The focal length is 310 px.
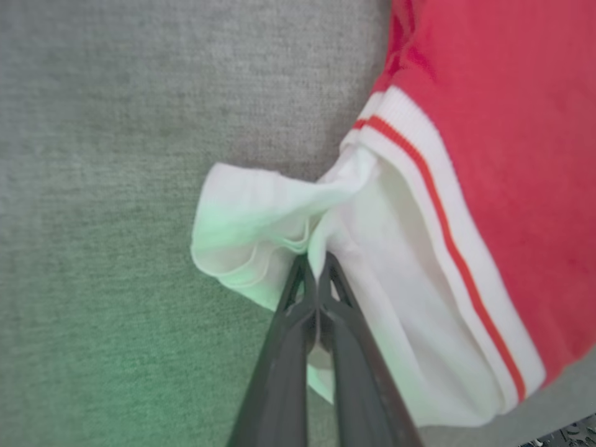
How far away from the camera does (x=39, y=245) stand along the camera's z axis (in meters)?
0.081

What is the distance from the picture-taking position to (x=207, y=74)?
3.24 inches

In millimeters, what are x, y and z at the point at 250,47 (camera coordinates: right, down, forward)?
(-13, -49, 83)

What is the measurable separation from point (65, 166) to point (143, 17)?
0.142 feet

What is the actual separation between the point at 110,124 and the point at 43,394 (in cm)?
7.8

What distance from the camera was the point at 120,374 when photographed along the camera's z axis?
9.1 cm

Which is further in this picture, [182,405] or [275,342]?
[182,405]

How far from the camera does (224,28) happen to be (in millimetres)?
82

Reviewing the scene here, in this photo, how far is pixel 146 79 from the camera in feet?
0.261

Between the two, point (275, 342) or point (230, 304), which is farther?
point (230, 304)

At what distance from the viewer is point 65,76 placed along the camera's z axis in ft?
0.250

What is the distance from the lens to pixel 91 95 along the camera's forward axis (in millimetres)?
78

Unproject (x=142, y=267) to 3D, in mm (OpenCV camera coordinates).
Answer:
(-43, 12, 87)

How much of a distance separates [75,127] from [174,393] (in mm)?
81

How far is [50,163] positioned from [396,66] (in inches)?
3.99

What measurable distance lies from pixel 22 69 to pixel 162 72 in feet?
0.108

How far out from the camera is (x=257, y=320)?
0.317ft

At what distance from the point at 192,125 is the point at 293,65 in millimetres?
33

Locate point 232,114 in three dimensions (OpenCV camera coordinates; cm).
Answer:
(-1.8, -3.0, 8.5)

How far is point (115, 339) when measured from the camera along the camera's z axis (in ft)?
0.292
